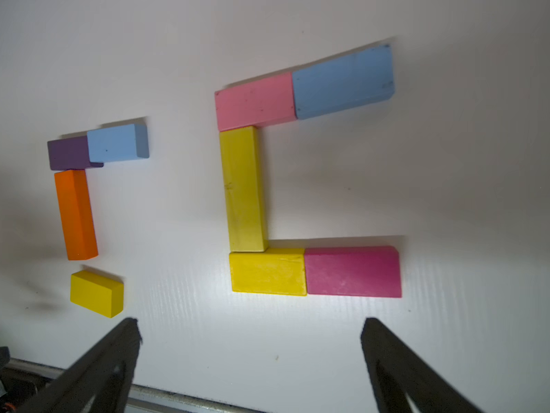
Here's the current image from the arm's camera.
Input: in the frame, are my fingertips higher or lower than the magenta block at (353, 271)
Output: lower
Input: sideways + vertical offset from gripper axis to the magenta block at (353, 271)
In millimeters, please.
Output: 74 to the right, then 22 down
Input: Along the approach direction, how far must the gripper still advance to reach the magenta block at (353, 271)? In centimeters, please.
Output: 6.2
